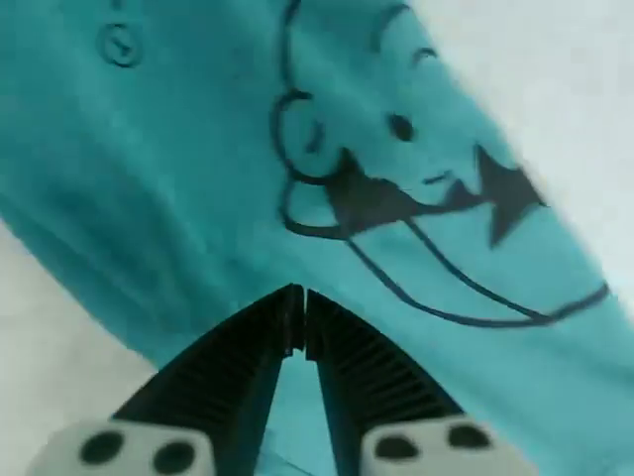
[request] Let me check the distance from point (609, 33) to point (22, 229). Give it in centimeters. Answer in a sentence.
[reply] The Euclidean distance from point (609, 33) to point (22, 229) measures 20.8cm.
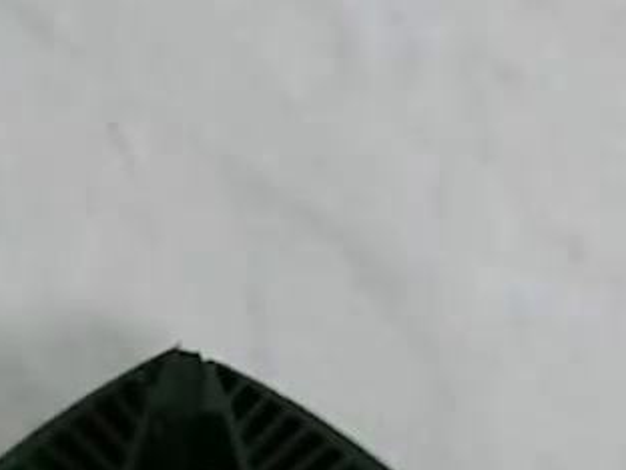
[request] Let me check the distance from point (263, 89) to point (524, 47). Give it in centimeters. Answer in a sentence.
[reply] The Euclidean distance from point (263, 89) to point (524, 47) measures 4.0cm.
